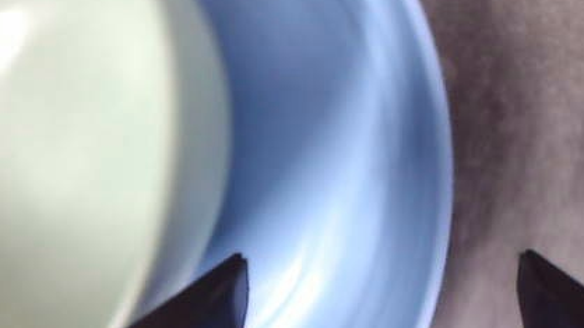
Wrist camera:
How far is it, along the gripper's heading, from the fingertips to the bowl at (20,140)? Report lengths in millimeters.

76 millimeters

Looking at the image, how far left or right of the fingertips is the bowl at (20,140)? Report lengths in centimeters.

11 centimeters left

